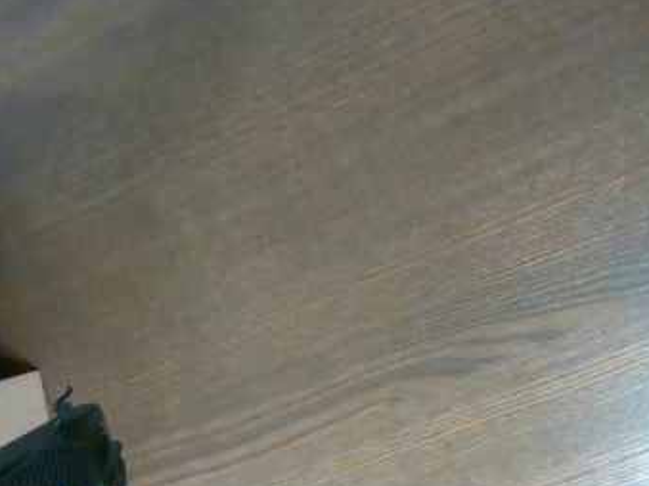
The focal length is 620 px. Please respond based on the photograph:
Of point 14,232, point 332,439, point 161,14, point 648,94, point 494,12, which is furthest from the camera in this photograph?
point 14,232

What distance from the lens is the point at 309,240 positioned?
36.7 cm

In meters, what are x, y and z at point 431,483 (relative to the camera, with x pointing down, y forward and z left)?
(0.134, 0.349, -0.061)

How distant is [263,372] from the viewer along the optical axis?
14.81 inches

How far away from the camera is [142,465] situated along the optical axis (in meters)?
0.399

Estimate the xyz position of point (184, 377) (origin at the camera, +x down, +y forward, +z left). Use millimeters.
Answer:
(80, 390, 80)

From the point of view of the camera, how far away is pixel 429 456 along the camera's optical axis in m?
0.349

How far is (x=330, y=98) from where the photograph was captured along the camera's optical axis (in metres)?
0.362

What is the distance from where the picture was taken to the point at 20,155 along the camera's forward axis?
0.420 meters

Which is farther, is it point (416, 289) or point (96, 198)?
point (96, 198)

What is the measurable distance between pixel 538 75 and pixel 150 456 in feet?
1.047

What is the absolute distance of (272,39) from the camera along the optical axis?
371 millimetres

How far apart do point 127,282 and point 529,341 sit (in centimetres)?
24.1

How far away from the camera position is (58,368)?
1.358 feet

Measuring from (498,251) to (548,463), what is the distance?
0.119 meters

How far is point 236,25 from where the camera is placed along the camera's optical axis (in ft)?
1.237

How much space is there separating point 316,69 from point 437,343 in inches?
6.79

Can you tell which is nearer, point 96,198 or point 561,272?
point 561,272

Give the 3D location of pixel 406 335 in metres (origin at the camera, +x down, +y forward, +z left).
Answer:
(0.052, 0.352, -0.048)

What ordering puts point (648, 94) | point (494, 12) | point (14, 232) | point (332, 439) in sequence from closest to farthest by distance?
point (648, 94) → point (494, 12) → point (332, 439) → point (14, 232)

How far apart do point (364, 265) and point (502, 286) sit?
7.9 cm

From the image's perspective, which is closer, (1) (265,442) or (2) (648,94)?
(2) (648,94)

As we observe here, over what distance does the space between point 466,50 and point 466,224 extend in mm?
99
